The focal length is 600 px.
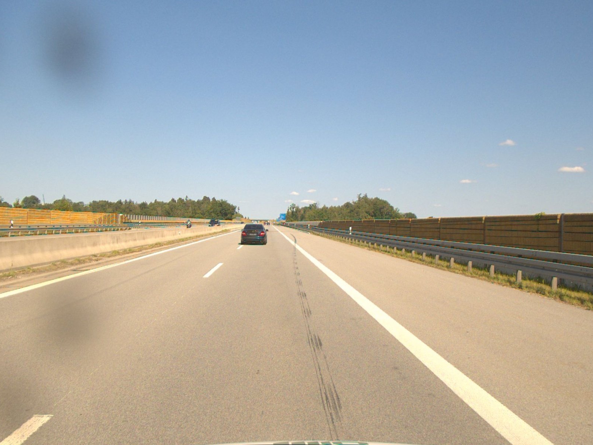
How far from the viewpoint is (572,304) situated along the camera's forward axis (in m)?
12.0

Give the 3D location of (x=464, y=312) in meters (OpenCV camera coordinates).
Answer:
(2.97, 1.51, 10.64)

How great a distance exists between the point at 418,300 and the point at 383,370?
6120mm

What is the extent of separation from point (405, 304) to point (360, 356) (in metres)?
4.77

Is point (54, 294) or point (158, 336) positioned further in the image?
point (54, 294)

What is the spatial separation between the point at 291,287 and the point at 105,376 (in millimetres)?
8487

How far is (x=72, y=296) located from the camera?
475 inches

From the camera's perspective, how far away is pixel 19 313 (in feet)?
32.3

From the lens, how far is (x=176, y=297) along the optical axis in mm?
11970

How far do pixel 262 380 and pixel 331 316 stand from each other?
417 centimetres

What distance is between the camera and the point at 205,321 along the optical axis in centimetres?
919

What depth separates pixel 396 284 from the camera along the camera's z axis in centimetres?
1525

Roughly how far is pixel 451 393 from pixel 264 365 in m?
1.99

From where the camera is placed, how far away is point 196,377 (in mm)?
5940

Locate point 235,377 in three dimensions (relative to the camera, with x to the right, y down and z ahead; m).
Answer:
(-0.61, 1.45, 5.90)

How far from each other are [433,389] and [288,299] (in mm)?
6610

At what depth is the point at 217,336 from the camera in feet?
26.9

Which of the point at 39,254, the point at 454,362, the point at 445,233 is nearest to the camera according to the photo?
the point at 454,362

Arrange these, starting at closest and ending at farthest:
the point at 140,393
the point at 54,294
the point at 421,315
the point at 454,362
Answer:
the point at 140,393 < the point at 454,362 < the point at 421,315 < the point at 54,294

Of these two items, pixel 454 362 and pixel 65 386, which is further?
pixel 454 362

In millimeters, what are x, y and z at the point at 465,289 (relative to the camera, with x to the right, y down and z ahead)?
(4051, 1523, 14408)

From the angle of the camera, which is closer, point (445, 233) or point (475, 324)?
point (475, 324)

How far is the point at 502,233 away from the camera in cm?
2130
